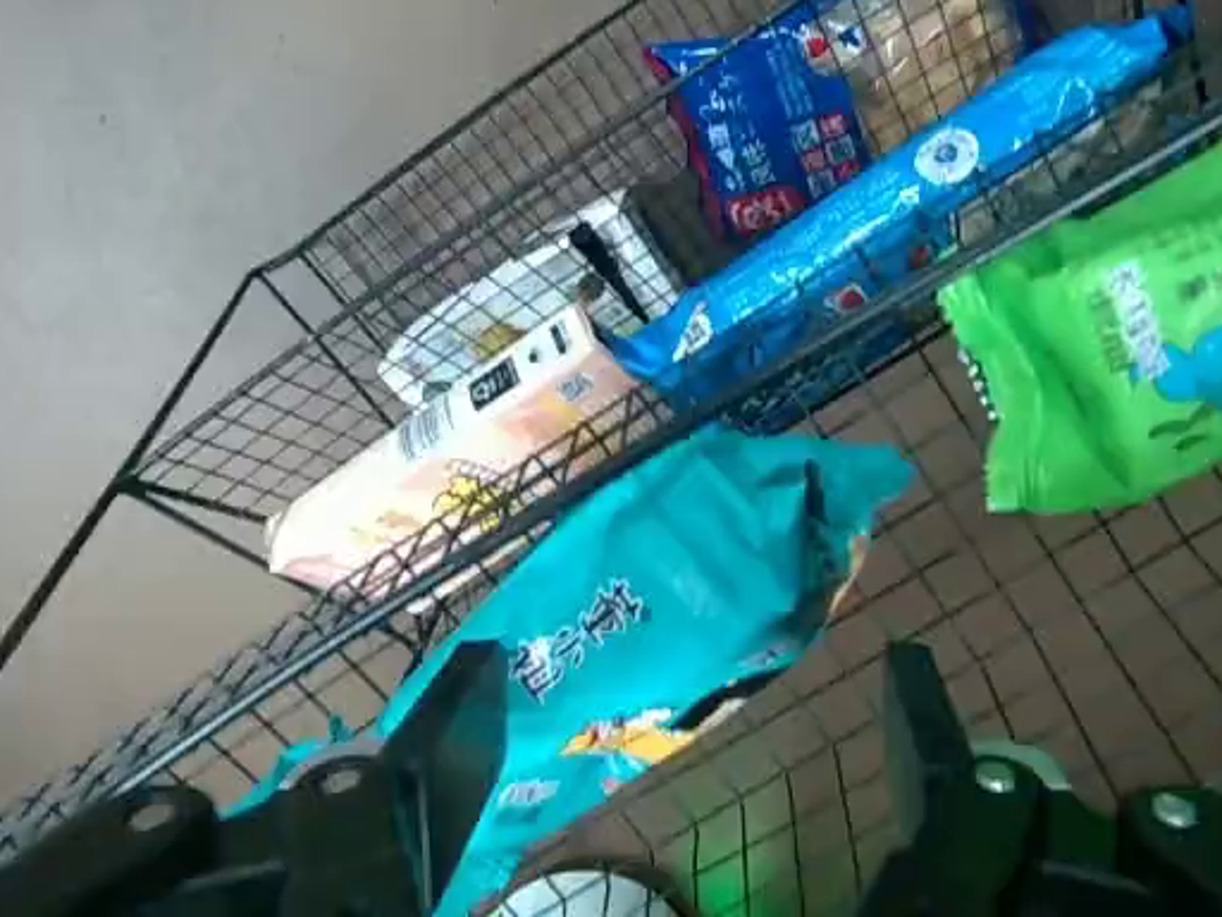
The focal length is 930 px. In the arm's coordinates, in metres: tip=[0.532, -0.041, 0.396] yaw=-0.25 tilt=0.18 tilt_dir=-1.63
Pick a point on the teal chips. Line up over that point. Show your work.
Teal chips: pixel (662, 593)
Where the gripper would land: (699, 671)
Offset right in the picture ≈ -0.005 m
Offset up in the picture ≈ 0.017 m
Picture right, in the arm's axes = (cos(yaw), sin(yaw)) = (cos(-0.25), sin(-0.25)) = (0.969, -0.247)
Picture up, in the arm's axes = (-sin(yaw), cos(yaw)) = (0.247, 0.969)
Move = offset right × picture right + offset up × picture up = -0.005 × (0.969, -0.247) + 0.017 × (0.247, 0.969) = (-0.001, 0.018) m
Target = tip + move = (0.532, -0.041) + (-0.001, 0.018) = (0.531, -0.023) m
Length of the move = √((-0.001)² + 0.018²) = 0.018 m
Already lined up (within 0.02 m)? 0.018 < 0.02, so yes
